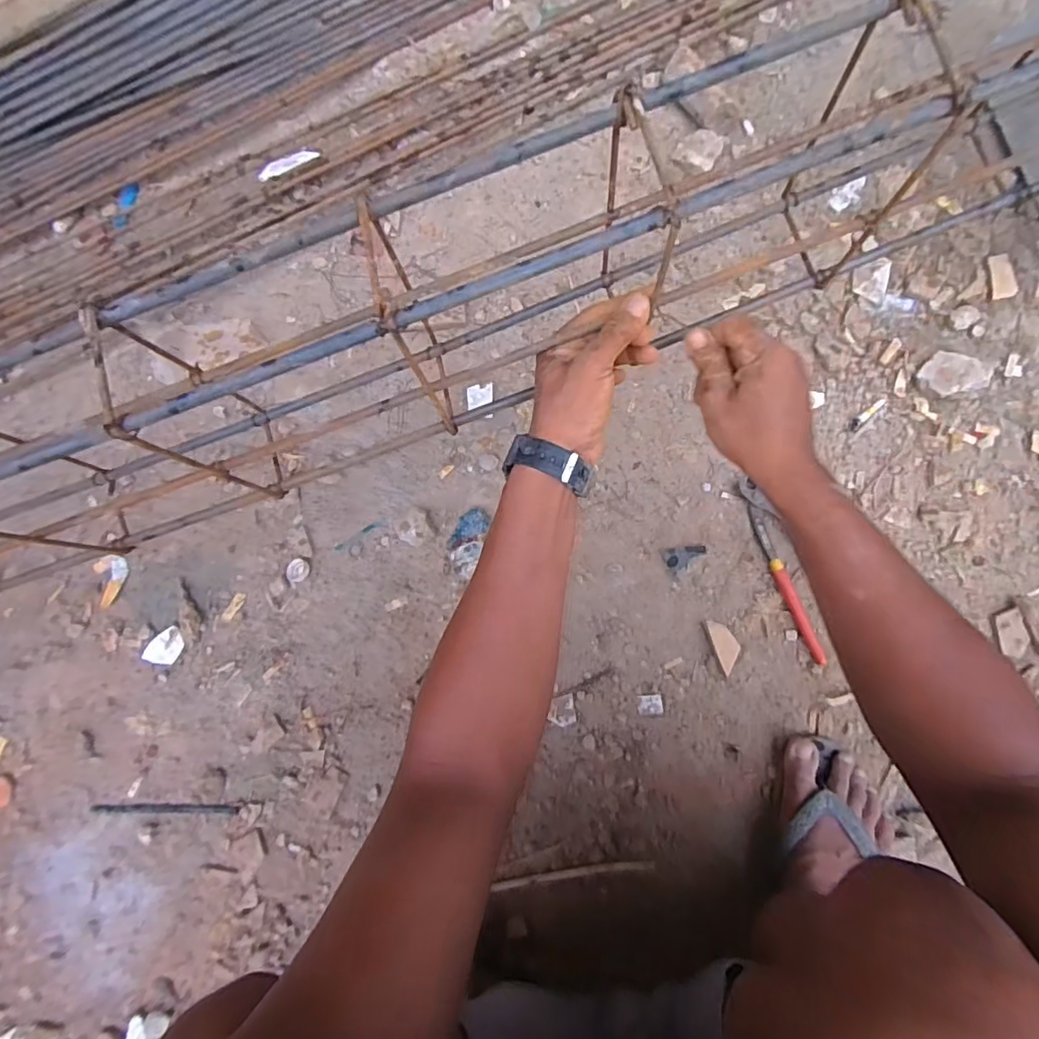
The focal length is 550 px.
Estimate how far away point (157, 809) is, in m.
0.679
